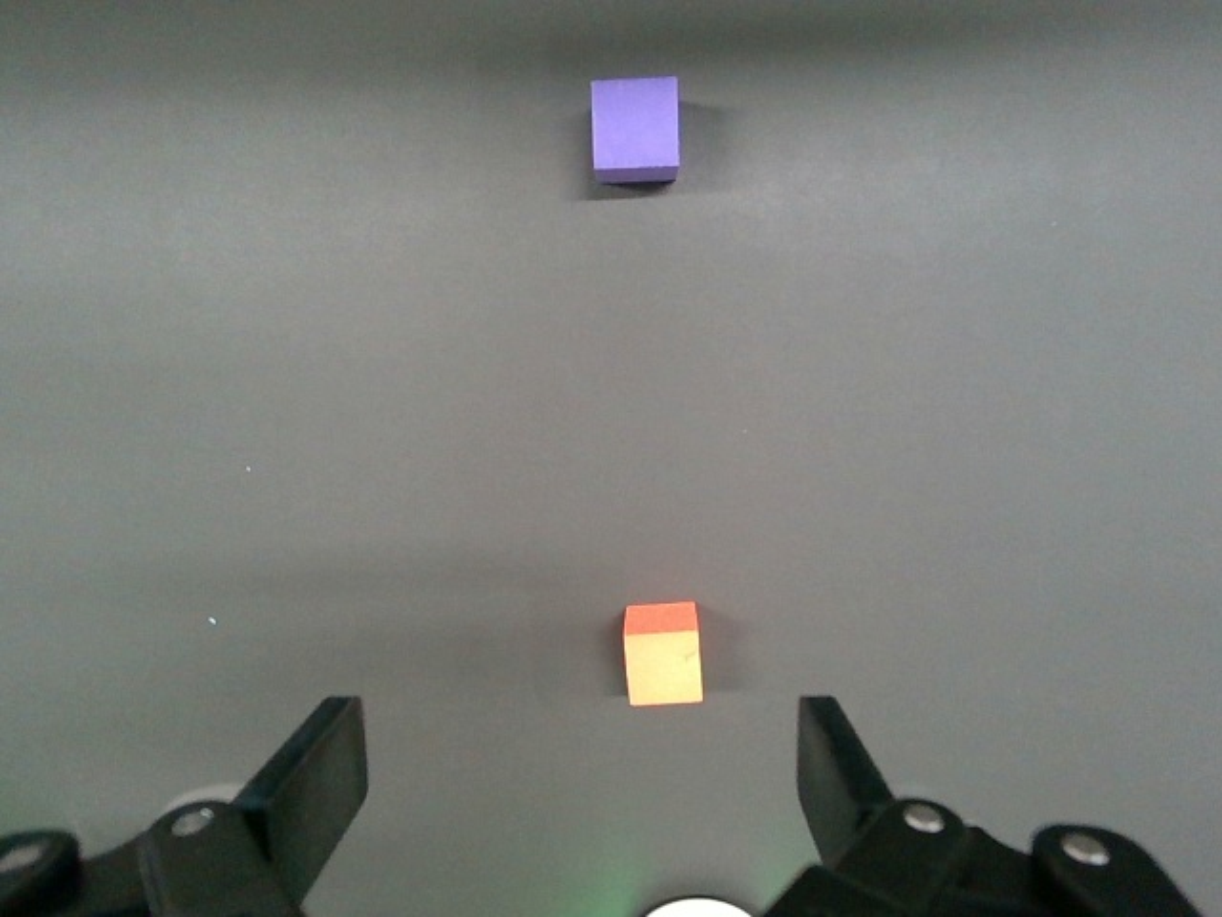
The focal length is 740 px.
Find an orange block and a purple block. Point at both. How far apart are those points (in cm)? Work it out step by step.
Orange block: pixel (659, 631), depth ~ 60.5 cm
Purple block: pixel (634, 113), depth ~ 52.2 cm
Gap in the image plane ~ 38.6 cm
Depth gap = 60.5 - 52.2 = 8.3 cm
Total distance = sqrt(gap in the image plane**2 + depth gap**2) = sqrt(38.6**2 + 8.3**2) = 39.5 cm
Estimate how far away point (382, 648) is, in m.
0.675
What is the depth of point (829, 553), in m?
0.638
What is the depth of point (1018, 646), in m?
0.647
